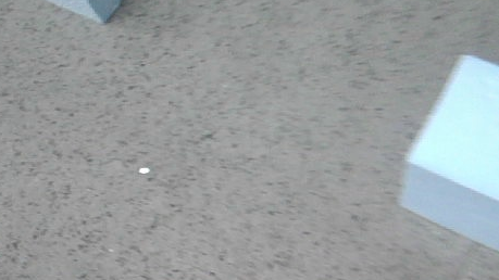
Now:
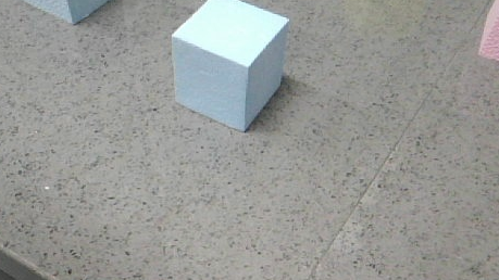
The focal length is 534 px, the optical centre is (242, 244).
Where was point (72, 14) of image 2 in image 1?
[102, 13]
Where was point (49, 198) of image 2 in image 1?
[112, 277]
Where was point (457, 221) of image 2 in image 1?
out of view
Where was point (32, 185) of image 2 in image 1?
[93, 262]
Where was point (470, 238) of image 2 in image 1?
out of view
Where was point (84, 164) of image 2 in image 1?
[142, 227]
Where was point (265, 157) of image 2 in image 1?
[350, 188]
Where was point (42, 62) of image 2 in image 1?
[82, 88]
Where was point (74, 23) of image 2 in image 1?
[108, 21]
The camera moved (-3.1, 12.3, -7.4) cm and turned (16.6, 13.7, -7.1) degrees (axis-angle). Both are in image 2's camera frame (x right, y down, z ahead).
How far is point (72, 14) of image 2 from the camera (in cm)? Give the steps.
In image 1: (102, 13)
Lens distortion: small
Corrected for the turn = (102, 13) rotated by (-16.6, -13.7, 7.1) degrees = (-6, 146)
Parallax in y = 146 - 14 = 132 px
Pixels from centre = 146 - 244 = -98 px
Depth = (focal length * move down - pixels from centre * move ahead) / parallax = (534 * 12.3 - (-98) * (-7.4)) / 132 = (6568.2 - 725.2) / 132 = 5843 / 132 = 44.3 cm
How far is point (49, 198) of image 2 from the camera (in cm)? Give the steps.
In image 1: (112, 277)
Lens distortion: small
Corrected for the turn = (112, 277) rotated by (-16.6, -13.7, 7.1) degrees = (-63, 423)
Parallax in y = 423 - 198 = 225 px
Pixels from centre = 423 - 244 = 179 px
Depth = (focal length * move down - pixels from centre * move ahead) / parallax = (534 * 12.3 - 179 * (-7.4)) / 225 = (6568.2 - (-1324.6)) / 225 = 7892.8 / 225 = 35.1 cm
